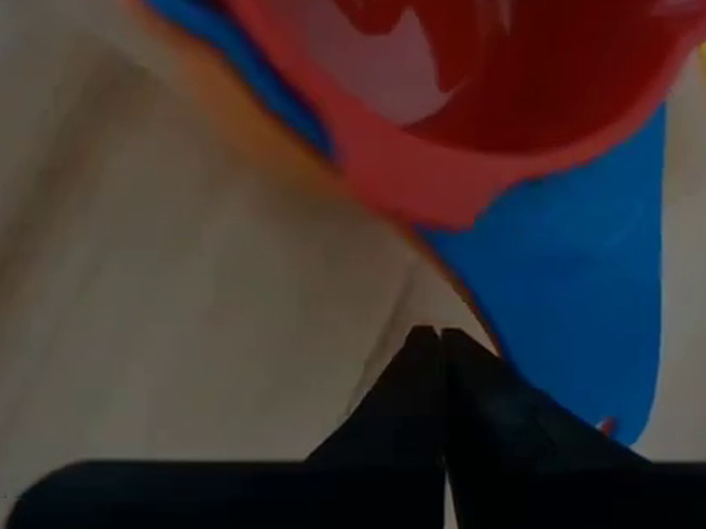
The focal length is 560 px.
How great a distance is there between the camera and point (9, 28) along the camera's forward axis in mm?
106

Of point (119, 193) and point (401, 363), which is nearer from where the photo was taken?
point (401, 363)

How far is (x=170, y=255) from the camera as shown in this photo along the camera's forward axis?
118 mm

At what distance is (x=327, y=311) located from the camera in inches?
5.10

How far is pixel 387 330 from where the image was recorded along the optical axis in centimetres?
13.5

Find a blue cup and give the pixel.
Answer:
(572, 275)

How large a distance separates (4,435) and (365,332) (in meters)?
0.07

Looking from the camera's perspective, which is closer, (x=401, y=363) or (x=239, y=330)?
(x=401, y=363)

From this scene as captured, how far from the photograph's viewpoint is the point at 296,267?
0.415 ft

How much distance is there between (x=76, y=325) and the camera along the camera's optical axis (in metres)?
0.11

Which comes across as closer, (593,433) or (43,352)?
(593,433)

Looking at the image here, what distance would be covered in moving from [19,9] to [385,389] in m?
0.10

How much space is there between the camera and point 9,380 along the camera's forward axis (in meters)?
0.11

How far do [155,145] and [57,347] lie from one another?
4.4 centimetres

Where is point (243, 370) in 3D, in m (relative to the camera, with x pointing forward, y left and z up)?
(0.124, 0.024, -0.023)

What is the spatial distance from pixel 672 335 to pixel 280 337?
12.3 cm

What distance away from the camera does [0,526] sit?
11.1 cm

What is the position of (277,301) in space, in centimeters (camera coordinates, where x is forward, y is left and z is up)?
(12.6, 1.7, -0.8)
